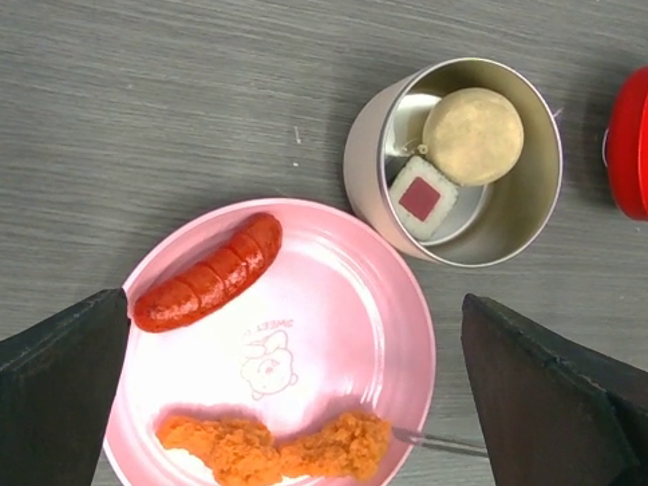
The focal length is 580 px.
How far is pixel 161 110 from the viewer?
32.4 centimetres

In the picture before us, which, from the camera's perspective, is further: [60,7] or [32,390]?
[60,7]

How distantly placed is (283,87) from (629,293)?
303 millimetres

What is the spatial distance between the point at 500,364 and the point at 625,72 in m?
0.39

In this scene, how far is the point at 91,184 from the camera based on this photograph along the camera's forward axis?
314mm

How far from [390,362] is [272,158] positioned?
14.7 centimetres

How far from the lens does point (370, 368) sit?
368mm

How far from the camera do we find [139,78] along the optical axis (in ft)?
1.04

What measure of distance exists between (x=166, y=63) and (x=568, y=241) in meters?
0.30

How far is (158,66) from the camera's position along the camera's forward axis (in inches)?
12.65

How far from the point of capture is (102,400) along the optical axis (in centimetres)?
13.0

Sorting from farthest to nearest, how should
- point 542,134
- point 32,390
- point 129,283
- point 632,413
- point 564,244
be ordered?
point 564,244
point 542,134
point 129,283
point 32,390
point 632,413

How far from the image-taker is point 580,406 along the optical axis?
0.288 feet

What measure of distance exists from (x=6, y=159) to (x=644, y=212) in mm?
385

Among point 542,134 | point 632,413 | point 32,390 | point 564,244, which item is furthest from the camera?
point 564,244

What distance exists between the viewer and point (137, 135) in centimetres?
32.0

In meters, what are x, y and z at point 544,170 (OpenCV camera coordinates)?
(0.129, -0.043, 0.344)

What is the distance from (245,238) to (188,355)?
7.6 cm

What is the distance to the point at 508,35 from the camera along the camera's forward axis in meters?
0.40

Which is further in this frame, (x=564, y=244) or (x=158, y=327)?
(x=564, y=244)

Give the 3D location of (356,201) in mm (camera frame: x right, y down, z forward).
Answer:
(19, -25, 344)

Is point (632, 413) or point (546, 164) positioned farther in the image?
point (546, 164)

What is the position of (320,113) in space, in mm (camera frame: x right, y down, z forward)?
(-2, -80, 355)
